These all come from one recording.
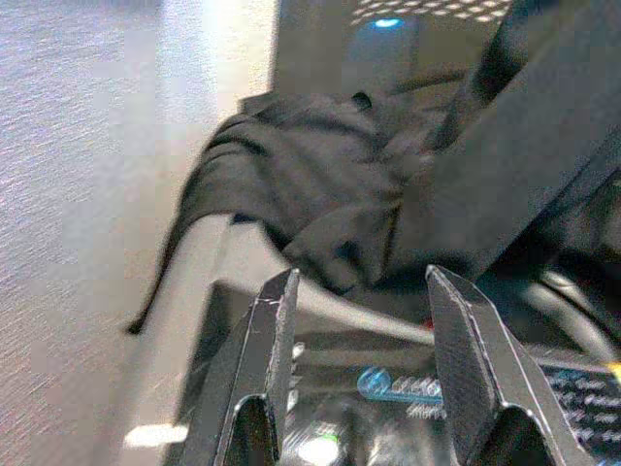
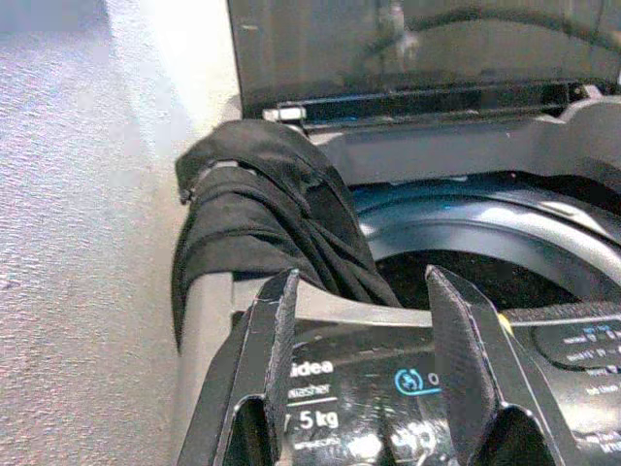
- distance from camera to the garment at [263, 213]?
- 27.0 centimetres
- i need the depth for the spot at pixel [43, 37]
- 34.0 centimetres
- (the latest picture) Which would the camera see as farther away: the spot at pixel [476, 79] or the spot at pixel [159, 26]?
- the spot at pixel [159, 26]
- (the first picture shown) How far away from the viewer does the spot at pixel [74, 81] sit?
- 26.4 centimetres
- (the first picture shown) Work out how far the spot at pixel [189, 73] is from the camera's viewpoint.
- 49.5 centimetres
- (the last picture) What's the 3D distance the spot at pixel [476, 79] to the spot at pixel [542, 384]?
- 43.8 centimetres
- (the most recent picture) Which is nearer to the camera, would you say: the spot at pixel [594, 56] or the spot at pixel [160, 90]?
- the spot at pixel [594, 56]
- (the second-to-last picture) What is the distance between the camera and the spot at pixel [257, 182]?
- 28.3 centimetres
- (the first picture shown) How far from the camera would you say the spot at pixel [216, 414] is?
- 6.5 centimetres
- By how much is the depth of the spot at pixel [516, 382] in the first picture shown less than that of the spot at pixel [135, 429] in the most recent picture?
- 32.3 centimetres
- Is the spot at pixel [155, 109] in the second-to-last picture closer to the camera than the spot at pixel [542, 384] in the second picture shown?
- no
